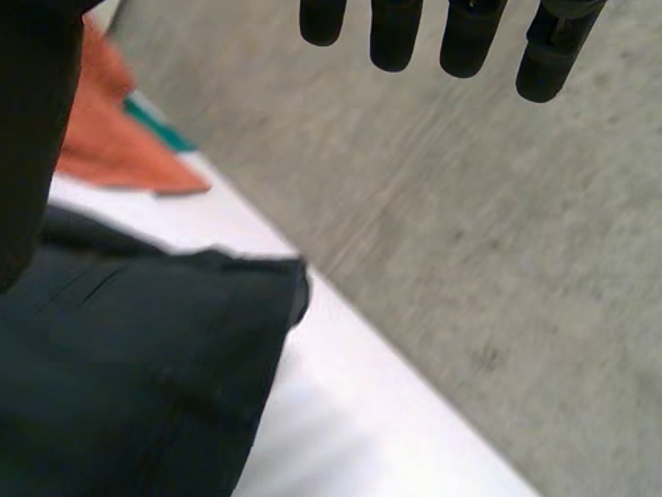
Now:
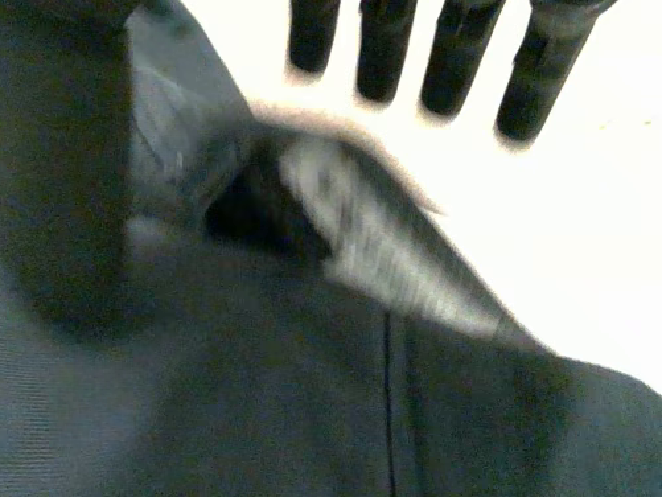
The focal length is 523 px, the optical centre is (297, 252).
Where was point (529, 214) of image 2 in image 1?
[380, 290]
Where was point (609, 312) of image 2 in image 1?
[402, 401]
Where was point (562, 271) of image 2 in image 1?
[390, 350]
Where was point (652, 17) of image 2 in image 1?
[522, 156]
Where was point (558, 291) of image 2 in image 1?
[368, 368]
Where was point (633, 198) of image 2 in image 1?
[463, 307]
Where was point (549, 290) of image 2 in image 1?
[359, 365]
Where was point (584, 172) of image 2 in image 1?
[433, 270]
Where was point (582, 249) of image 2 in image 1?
[412, 336]
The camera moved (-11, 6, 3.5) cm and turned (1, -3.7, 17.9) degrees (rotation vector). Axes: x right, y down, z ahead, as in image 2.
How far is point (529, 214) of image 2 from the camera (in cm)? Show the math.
In image 1: (380, 290)
Lens distortion: small
Without the rotation = (380, 290) rotated by (-1, 3.7, -17.9) degrees = (424, 267)
Disparity in x = 424 - 529 = -105 px
Pixels from centre = 424 - 297 = 127 px
Depth = (focal length * move right - pixels from centre * move ahead) / disparity = (523 * (-11) - 127 * 3.5) / (-105) = (-5753 - 444.5) / (-105) = -6197.5 / (-105) = 59.0 cm
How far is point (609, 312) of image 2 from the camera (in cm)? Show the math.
In image 1: (402, 401)
Lens distortion: small
Without the rotation = (402, 401) rotated by (-1, 3.7, -17.9) degrees = (481, 368)
Disparity in x = 481 - 609 = -128 px
Pixels from centre = 481 - 297 = 184 px
Depth = (focal length * move right - pixels from centre * move ahead) / disparity = (523 * (-11) - 184 * 3.5) / (-128) = (-5753 - 644) / (-128) = -6397 / (-128) = 50.0 cm
